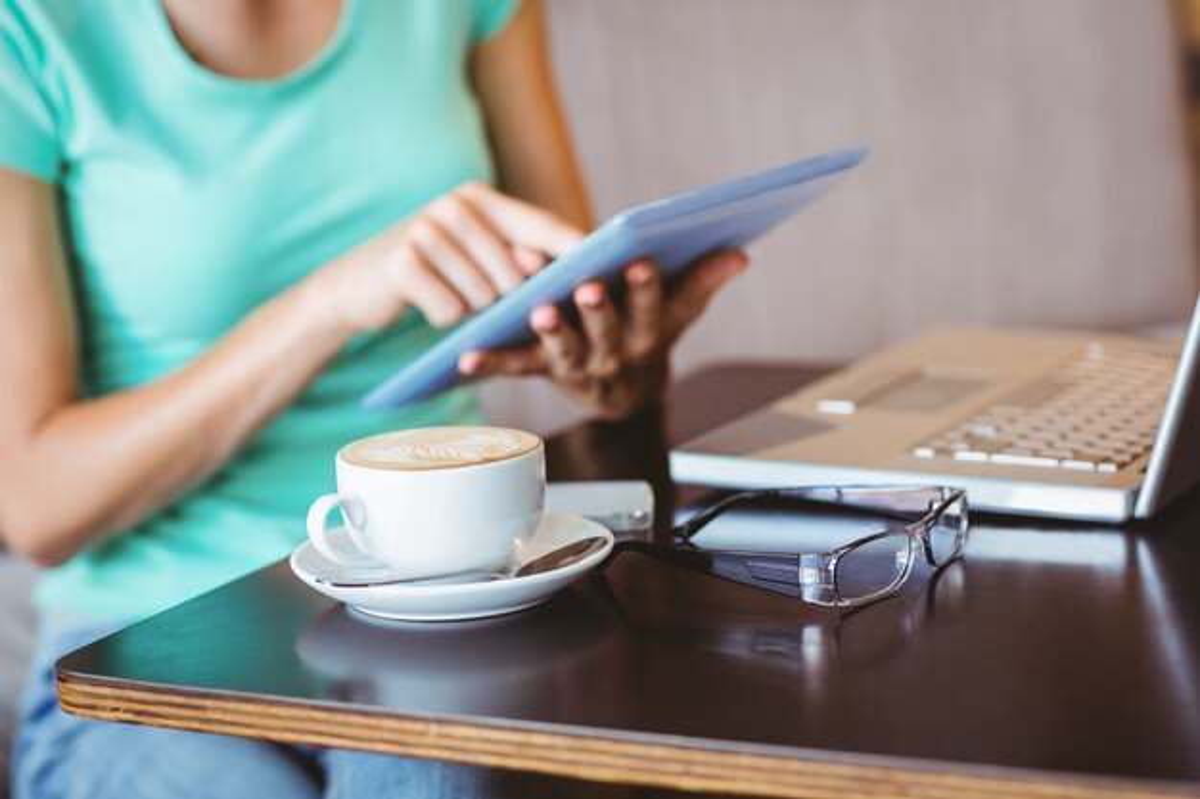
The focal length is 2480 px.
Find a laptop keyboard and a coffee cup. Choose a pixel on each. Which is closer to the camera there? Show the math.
Laptop keyboard: at (1070, 416), depth ~ 133.0 cm
Coffee cup: at (434, 499), depth ~ 105.9 cm
Depths: 105.9 < 133.0
Closer: coffee cup
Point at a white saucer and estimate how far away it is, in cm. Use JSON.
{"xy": [462, 591], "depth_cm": 106.3}
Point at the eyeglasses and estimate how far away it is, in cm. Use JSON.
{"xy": [844, 564], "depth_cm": 112.8}
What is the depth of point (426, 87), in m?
1.686
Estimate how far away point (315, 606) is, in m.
1.129
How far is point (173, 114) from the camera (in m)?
1.559
